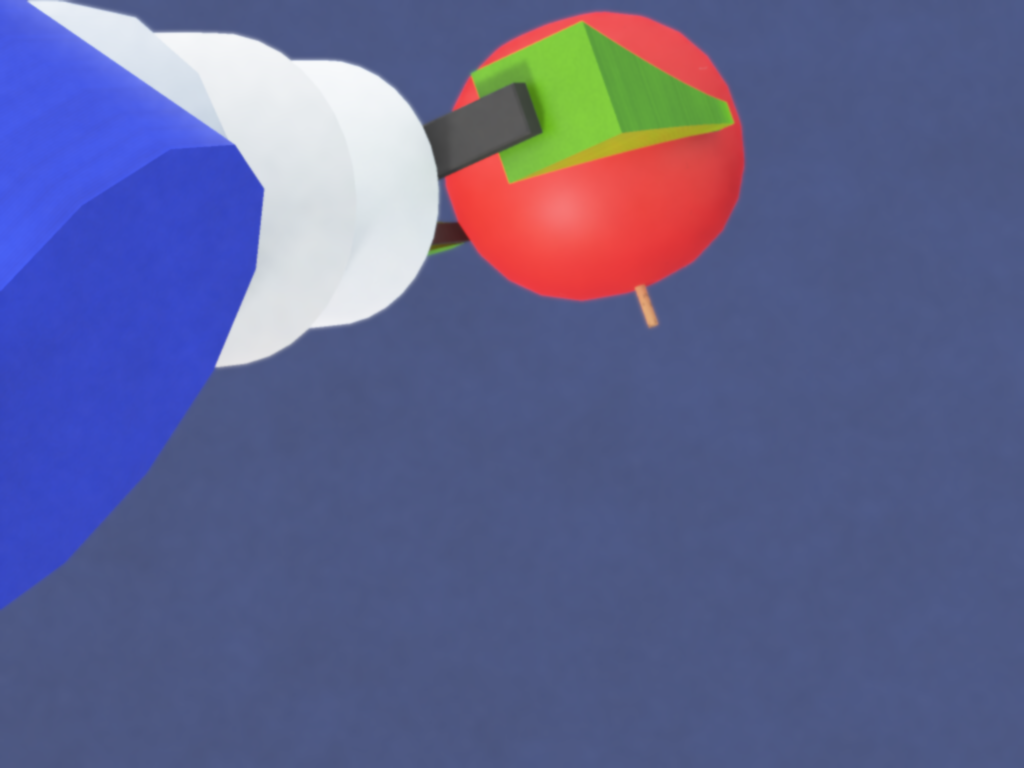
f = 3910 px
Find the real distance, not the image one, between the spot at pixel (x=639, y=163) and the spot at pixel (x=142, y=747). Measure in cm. about 108 cm
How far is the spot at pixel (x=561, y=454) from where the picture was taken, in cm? about 201 cm
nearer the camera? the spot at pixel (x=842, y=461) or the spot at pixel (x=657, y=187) the spot at pixel (x=657, y=187)
